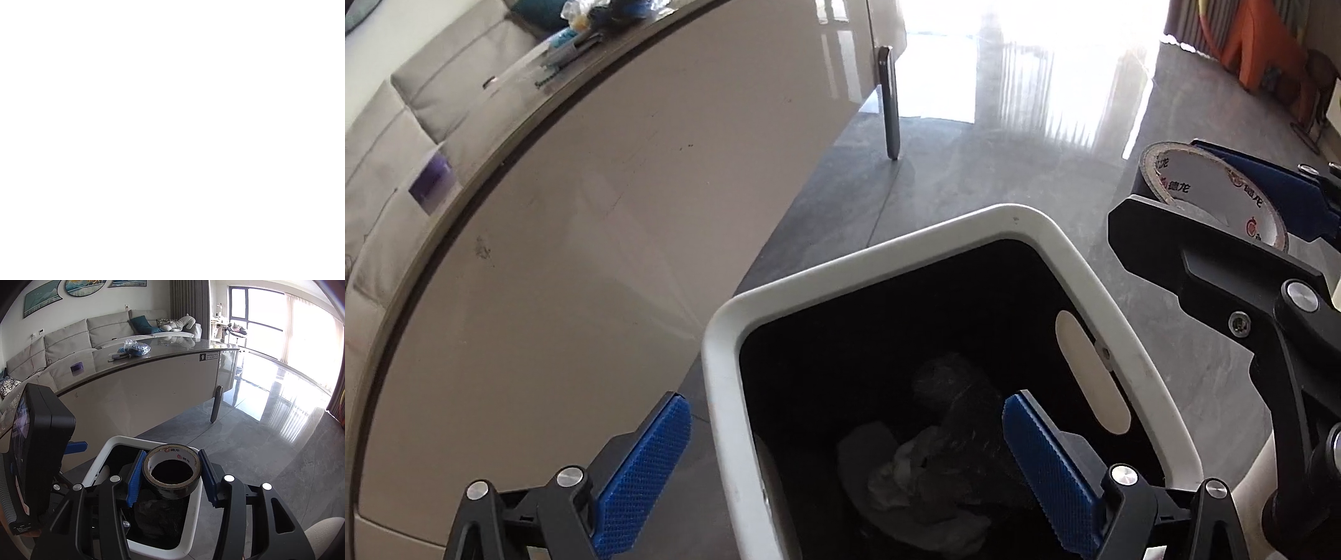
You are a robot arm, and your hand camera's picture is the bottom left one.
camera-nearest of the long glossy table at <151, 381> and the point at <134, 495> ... point at <134, 495>
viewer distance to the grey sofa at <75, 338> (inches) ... 48.1
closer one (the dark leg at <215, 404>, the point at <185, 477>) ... point at <185, 477>
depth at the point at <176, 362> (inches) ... 14.7
